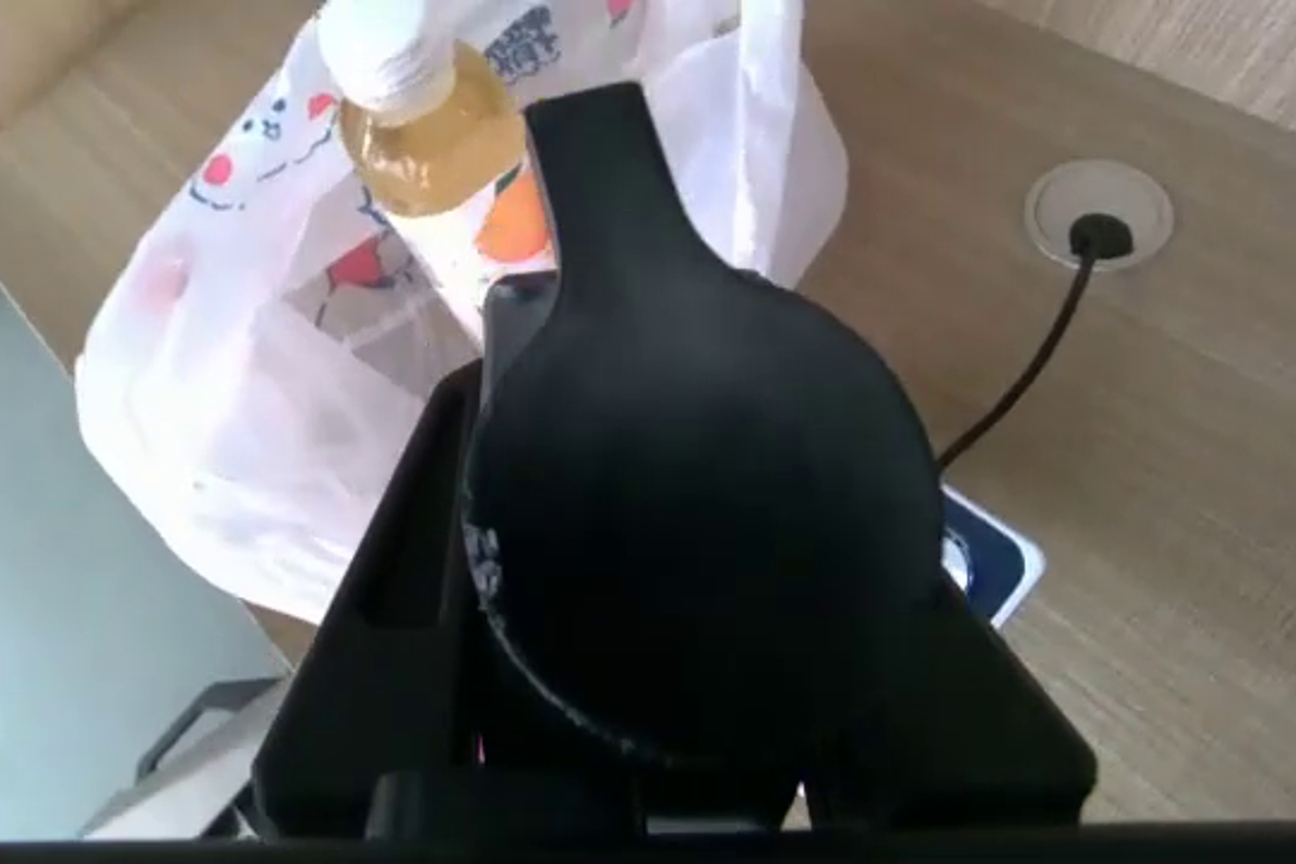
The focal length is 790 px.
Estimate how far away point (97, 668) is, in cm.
118.3
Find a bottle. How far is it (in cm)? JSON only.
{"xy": [430, 118], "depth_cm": 25.0}
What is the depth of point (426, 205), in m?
0.269
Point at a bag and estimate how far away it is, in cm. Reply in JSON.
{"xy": [274, 339], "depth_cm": 34.1}
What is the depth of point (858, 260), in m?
0.373
